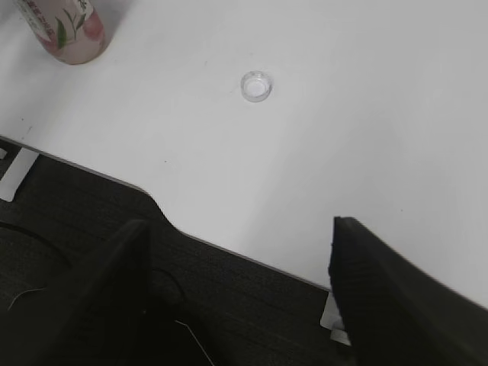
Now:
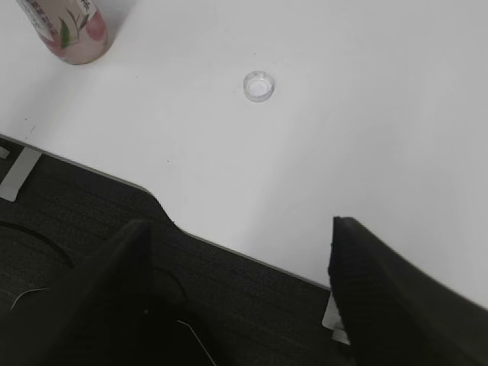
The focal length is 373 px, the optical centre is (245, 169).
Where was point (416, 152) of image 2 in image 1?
[414, 152]
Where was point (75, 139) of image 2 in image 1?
[72, 139]
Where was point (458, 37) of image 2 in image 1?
[456, 38]
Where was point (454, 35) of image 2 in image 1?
[451, 35]
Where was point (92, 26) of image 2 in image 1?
[89, 26]
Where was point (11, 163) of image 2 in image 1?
[9, 163]
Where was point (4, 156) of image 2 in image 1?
[1, 156]
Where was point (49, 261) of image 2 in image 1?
[47, 262]
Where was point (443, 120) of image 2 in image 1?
[440, 120]
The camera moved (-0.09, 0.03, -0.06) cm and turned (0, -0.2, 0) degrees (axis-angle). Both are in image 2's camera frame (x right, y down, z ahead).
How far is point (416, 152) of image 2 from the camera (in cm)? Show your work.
Match in image 1: (414, 152)
Lens distortion: small
With the camera's turn undone = (414, 152) rotated by (0, 0.2, 0) degrees = (416, 152)
Disparity in x = 416 - 416 = 0 px, too small to triangulate
Depth ≈ 35.1 cm
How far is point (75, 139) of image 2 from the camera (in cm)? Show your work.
Match in image 1: (72, 139)
Lens distortion: small
With the camera's turn undone = (72, 139) rotated by (0, 0.2, 0) degrees = (74, 139)
Disparity in x = 74 - 75 = -1 px, too small to triangulate
Depth ≈ 36.5 cm
